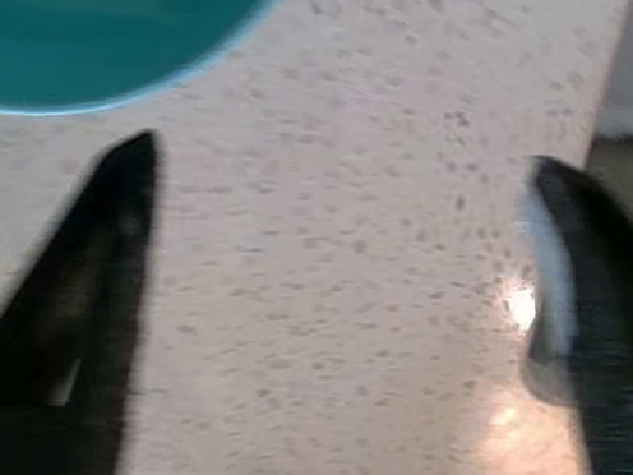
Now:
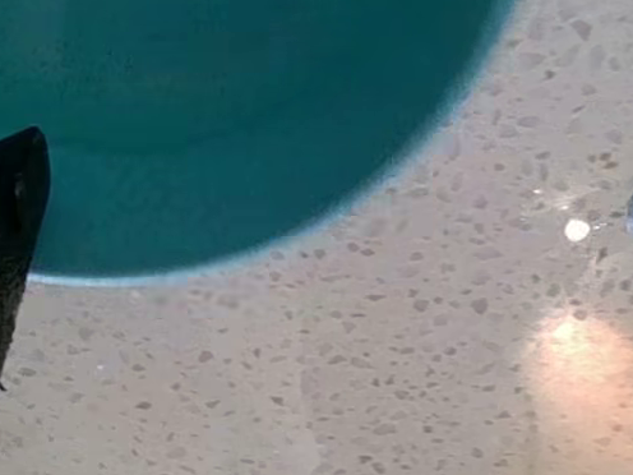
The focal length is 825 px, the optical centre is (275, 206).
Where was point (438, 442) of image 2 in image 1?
[327, 379]
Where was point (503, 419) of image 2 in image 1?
[383, 358]
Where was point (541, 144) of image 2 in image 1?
[407, 101]
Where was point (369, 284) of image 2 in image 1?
[266, 220]
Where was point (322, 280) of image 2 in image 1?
[227, 214]
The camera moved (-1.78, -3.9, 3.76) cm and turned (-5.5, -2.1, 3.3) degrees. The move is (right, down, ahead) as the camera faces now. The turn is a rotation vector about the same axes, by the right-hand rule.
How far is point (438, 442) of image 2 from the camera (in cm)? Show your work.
Same point in image 1: (327, 379)
Lens distortion: small
With the camera's turn undone = (327, 379) rotated by (5.5, 2.1, -3.3) degrees = (364, 294)
Parallax in y = 294 - 442 = -148 px
Pixels from centre = 294 - 206 = 88 px
Depth = (focal length · move down - pixels from centre · move ahead) / parallax = (825 · (-3.9) - 88 · 3.76) / (-148) = (-3217.5 - 330.88) / (-148) = -3548.38 / (-148) = 24.0 cm
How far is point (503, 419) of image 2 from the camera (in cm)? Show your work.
Same point in image 1: (383, 358)
Lens distortion: small
With the camera's turn undone = (383, 358) rotated by (5.5, 2.1, -3.3) degrees = (419, 271)
Parallax in y = 271 - 419 = -148 px
Pixels from centre = 271 - 206 = 65 px
Depth = (focal length · move down - pixels from centre · move ahead) / parallax = (825 · (-3.9) - 65 · 3.76) / (-148) = (-3217.5 - 244.4) / (-148) = -3461.9 / (-148) = 23.4 cm
